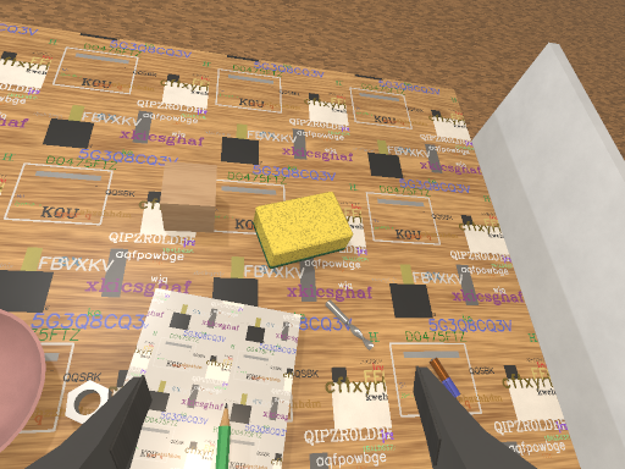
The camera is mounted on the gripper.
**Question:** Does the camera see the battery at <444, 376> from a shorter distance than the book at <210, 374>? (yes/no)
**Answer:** No.

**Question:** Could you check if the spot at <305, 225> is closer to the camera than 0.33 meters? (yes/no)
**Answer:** No.

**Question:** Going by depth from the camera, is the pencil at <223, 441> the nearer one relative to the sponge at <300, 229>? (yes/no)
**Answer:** Yes.

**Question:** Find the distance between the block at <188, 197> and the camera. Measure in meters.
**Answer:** Maybe 0.442 meters.

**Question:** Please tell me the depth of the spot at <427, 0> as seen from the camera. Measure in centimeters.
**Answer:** 232.7 centimeters or so.

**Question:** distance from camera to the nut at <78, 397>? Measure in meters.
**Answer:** 0.367 meters, roughly.

